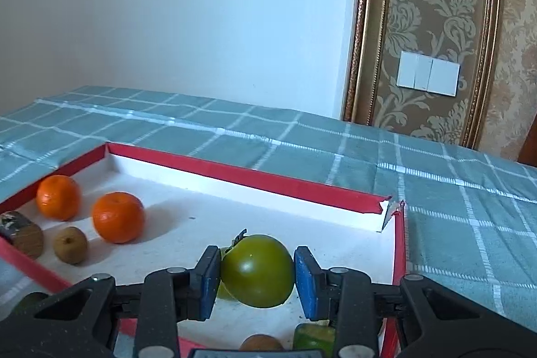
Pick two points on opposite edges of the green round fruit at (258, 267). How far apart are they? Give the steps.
Actual size ≈ 3.0 cm
Edges: (249, 306), (267, 235)
Size in the image = √((267 − 249)² + (306 − 235)²) = 73 px
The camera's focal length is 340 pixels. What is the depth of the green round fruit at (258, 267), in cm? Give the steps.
Depth = focal length × actual size / size in the image = 340 × 3.0 / 73 = 14.0 cm
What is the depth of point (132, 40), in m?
0.868
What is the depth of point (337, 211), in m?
0.308
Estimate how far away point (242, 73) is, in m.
0.887
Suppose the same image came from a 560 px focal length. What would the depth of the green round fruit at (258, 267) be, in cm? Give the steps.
Depth = focal length × actual size / size in the image = 560 × 3.0 / 73 = 23.0 cm
